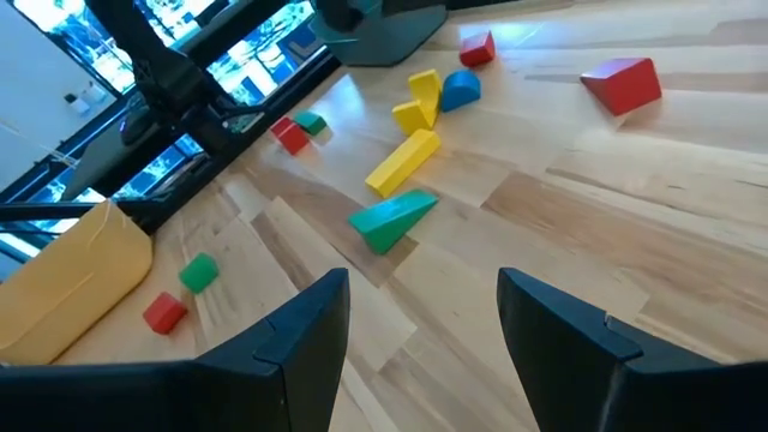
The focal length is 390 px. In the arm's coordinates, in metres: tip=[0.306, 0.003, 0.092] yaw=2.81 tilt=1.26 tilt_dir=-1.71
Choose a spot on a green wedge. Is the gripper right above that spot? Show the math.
Green wedge: at (393, 221)
Spot straight below the gripper: (543, 416)
Error right in the image ~ -0.062 m
Error up in the image ~ 0.141 m
Image right, in the arm's axes = (cos(yaw), sin(yaw)) = (cos(2.81), sin(2.81)) = (-0.946, 0.326)
Image up, in the arm's axes = (-sin(yaw), cos(yaw)) = (-0.326, -0.946)
Move = error right * image right + error up * image up = -0.062 * (-0.946, 0.326) + 0.141 * (-0.326, -0.946) = (0.013, -0.154) m
New position = tip + move = (0.306, 0.003) + (0.013, -0.154) = (0.319, -0.151) m
Length of the move = sqrt(0.013**2 + (-0.154)**2) = 0.155 m
Lined up (within 0.02 m)? 0.155 >= 0.02, so no
